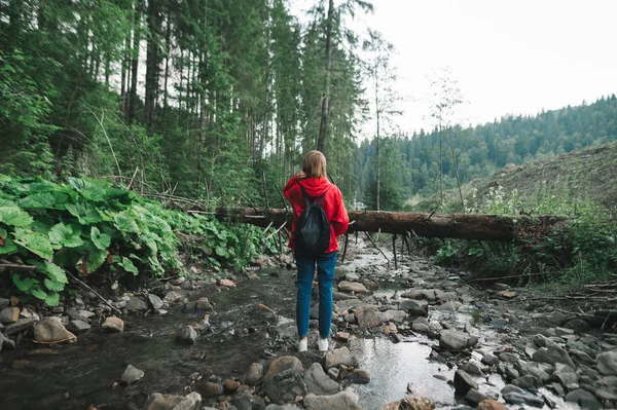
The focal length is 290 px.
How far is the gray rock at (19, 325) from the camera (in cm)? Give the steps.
Endpoints: (4, 330), (38, 319)
Actual span ≈ 36.8 cm
Apparent span = √((38 − 4)² + (330 − 319)²) = 36 px
Depth = focal length × actual span ÷ apparent span = 290 × 36.8 ÷ 36 = 296.4 cm
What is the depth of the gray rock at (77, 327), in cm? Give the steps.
Endpoints: (67, 327), (90, 327)
Actual span ≈ 26.7 cm
Apparent span = 90 − 67 = 23 px
Depth = focal length × actual span ÷ apparent span = 290 × 26.7 ÷ 23 = 336.7 cm
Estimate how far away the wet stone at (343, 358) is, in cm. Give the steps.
Endpoints: (324, 361), (357, 360)
Actual span ≈ 32.1 cm
Apparent span = √((357 − 324)² + (361 − 360)²) = 33 px
Depth = focal length × actual span ÷ apparent span = 290 × 32.1 ÷ 33 = 282.1 cm
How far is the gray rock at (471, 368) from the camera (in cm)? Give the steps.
Endpoints: (463, 363), (482, 375)
Actual span ≈ 20.5 cm
Apparent span = √((482 − 463)² + (375 − 363)²) = 22 px
Depth = focal length × actual span ÷ apparent span = 290 × 20.5 ÷ 22 = 270.2 cm
